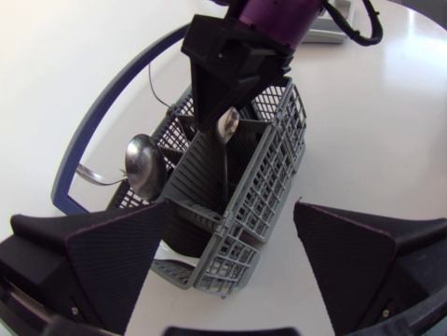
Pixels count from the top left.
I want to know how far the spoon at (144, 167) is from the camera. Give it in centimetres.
About 13.9 centimetres
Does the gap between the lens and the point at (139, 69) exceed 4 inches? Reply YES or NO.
YES
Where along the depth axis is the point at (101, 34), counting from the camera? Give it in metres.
About 0.512 metres
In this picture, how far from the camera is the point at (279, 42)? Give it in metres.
About 0.124 metres
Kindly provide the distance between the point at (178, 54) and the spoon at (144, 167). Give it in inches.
About 29.8 inches
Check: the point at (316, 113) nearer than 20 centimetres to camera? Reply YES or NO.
NO
